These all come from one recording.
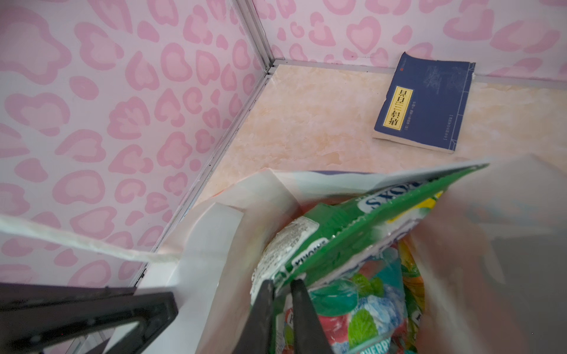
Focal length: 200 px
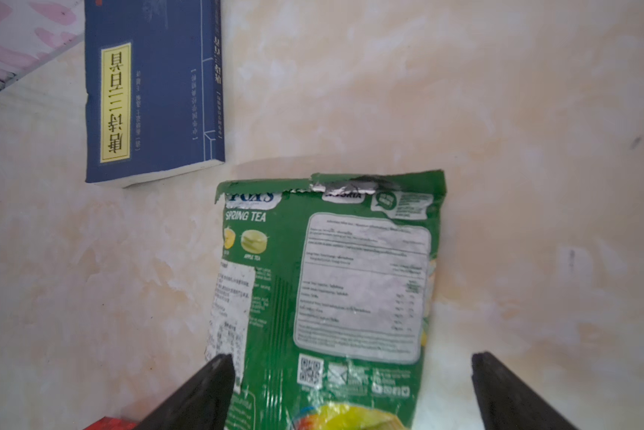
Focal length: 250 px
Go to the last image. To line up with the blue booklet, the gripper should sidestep left.
